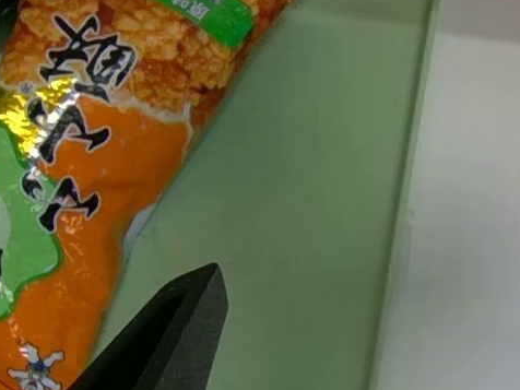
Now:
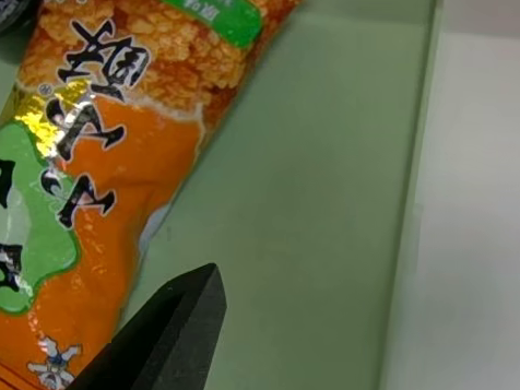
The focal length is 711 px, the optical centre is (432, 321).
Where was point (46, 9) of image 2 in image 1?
[27, 2]
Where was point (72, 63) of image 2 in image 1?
[55, 61]
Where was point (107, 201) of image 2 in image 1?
[91, 204]
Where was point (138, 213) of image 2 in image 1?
[122, 216]
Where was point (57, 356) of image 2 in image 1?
[38, 362]
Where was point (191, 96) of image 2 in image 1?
[179, 97]
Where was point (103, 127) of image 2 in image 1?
[87, 128]
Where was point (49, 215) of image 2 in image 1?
[31, 219]
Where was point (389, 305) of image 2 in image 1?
[378, 313]
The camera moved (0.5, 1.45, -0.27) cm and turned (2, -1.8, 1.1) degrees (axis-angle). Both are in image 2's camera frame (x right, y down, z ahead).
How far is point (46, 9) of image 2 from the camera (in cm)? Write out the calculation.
Same point in image 1: (27, 2)
Lens distortion: small
Corrected for the turn = (27, 2) rotated by (-2, 1.8, -1.1) degrees = (56, 44)
Disparity in y = 44 - 9 = 35 px
Pixels from centre = 44 - 321 = -277 px
Depth = (focal length * move down - pixels from centre * move ahead) / disparity = (711 * 1.45 - (-277) * (-0.27)) / 35 = (1030.95 - 74.79) / 35 = 956.16 / 35 = 27.3 cm
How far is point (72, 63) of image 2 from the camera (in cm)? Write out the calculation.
Same point in image 1: (55, 61)
Lens distortion: small
Corrected for the turn = (55, 61) rotated by (-2, 1.8, -1.1) degrees = (83, 99)
Disparity in y = 99 - 63 = 36 px
Pixels from centre = 99 - 321 = -222 px
Depth = (focal length * move down - pixels from centre * move ahead) / disparity = (711 * 1.45 - (-222) * (-0.27)) / 36 = (1030.95 - 59.94) / 36 = 971.01 / 36 = 27.0 cm
